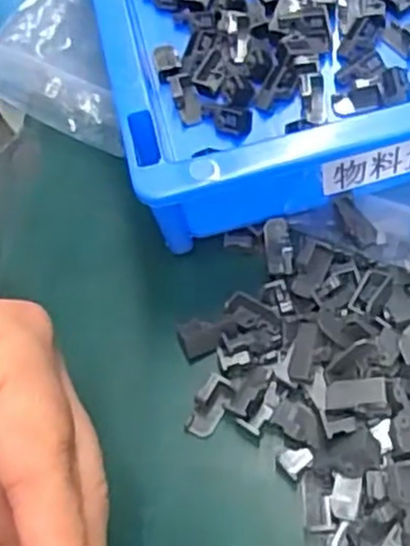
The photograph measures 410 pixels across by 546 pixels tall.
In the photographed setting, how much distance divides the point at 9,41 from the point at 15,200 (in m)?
0.086

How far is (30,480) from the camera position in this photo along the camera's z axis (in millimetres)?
175

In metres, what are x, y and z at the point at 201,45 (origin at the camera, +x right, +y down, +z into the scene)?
(-0.001, -0.103, 0.325)

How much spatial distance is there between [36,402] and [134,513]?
4.00 inches

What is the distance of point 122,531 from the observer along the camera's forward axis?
0.867 ft

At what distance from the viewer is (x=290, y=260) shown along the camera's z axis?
29.1 cm

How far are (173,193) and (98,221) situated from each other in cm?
8.8

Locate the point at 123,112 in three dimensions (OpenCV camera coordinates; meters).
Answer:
(-0.028, -0.056, 0.255)

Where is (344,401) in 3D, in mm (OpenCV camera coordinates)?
(49, 45, 254)

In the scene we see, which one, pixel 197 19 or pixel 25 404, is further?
pixel 197 19

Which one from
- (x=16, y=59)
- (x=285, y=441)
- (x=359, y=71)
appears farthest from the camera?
(x=16, y=59)

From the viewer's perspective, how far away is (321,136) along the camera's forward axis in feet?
0.785

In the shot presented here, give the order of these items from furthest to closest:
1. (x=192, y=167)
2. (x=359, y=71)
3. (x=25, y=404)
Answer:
(x=359, y=71) > (x=192, y=167) > (x=25, y=404)

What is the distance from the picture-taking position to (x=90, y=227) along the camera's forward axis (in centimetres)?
32.2

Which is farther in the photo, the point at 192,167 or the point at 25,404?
the point at 192,167

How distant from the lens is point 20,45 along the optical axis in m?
0.359

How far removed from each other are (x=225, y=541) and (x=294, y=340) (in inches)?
2.87

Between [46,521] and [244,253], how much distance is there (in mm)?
151

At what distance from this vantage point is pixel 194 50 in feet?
1.065

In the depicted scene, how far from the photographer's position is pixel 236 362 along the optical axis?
27.5 cm

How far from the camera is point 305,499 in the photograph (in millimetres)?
260
